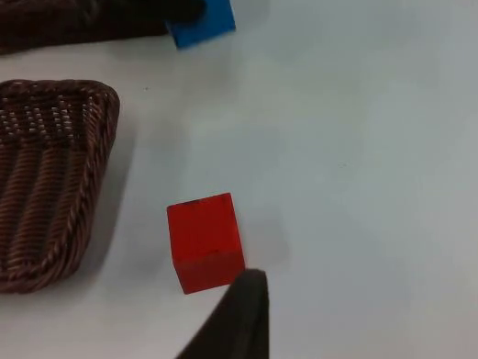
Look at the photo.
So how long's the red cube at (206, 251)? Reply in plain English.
It measures roughly 67 mm.
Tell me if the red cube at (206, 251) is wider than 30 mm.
Yes
